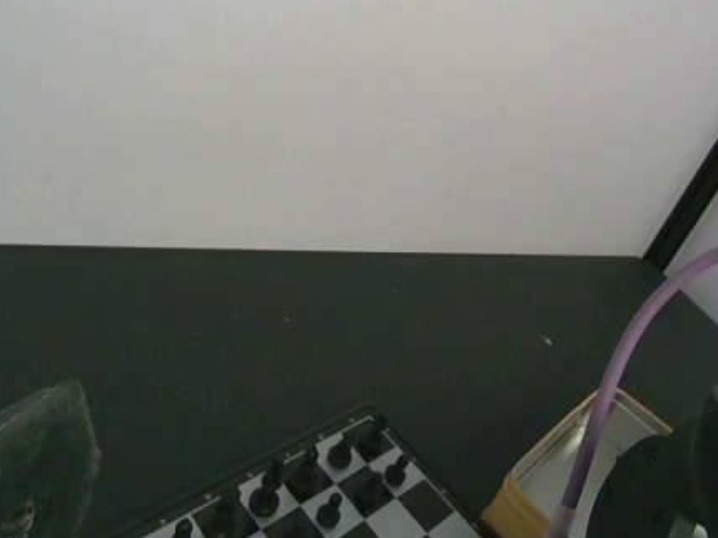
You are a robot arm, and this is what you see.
Q: How should the TCP move, along its own three axes, to reach the chessboard @ 339,517?
A) right by 39 millimeters, then down by 299 millimeters, then forward by 224 millimeters
B) left by 39 millimeters, then up by 299 millimeters, then forward by 224 millimeters
C) right by 39 millimeters, then up by 299 millimeters, then forward by 224 millimeters
D) left by 39 millimeters, then down by 299 millimeters, then forward by 224 millimeters
A: D
